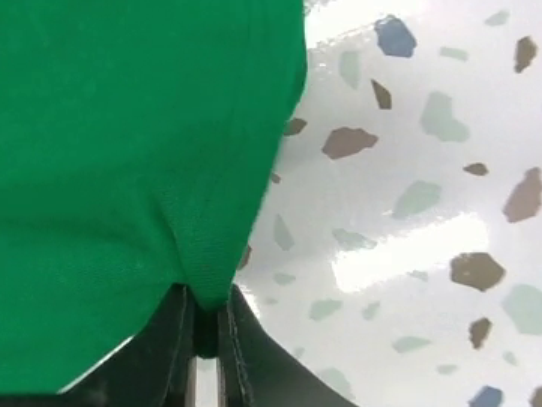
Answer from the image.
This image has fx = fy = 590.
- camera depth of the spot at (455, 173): 9.4 inches.
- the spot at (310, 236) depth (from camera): 9.6 inches.
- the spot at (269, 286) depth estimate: 9.7 inches.
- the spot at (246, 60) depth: 8.9 inches.
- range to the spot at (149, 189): 9.0 inches.
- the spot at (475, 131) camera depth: 9.3 inches.
